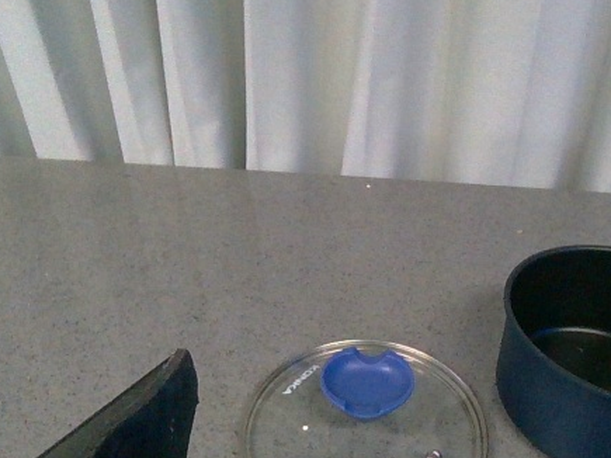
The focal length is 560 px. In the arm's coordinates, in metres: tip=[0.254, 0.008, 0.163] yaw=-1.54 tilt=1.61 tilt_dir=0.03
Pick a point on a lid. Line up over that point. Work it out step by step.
Lid: pixel (361, 437)
Spot straight below the gripper: below the picture
Gap right in the picture ≈ -0.004 m
Gap up in the picture ≈ 0.201 m
Picture right, in the arm's axes = (cos(yaw), sin(yaw)) = (cos(-1.54), sin(-1.54)) = (0.031, -1.000)
Picture up, in the arm's axes = (-sin(yaw), cos(yaw)) = (1.000, 0.031)
Move = gap right × picture right + gap up × picture up = -0.004 × (0.031, -1.000) + 0.201 × (1.000, 0.031) = (0.201, 0.010) m
New position = tip + move = (0.254, 0.008) + (0.201, 0.010) = (0.455, 0.018) m
Distance to move = √(0.201² + 0.010²) = 0.201 m
Lined up to begin with (within 0.02 m)? 0.201 ≥ 0.02, so no
